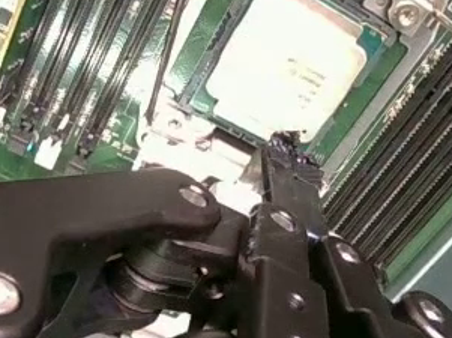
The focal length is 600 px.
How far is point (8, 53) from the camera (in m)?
0.169
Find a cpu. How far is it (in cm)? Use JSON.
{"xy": [287, 66], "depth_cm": 19.3}
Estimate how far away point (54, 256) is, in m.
0.084
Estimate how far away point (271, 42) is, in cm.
18.9
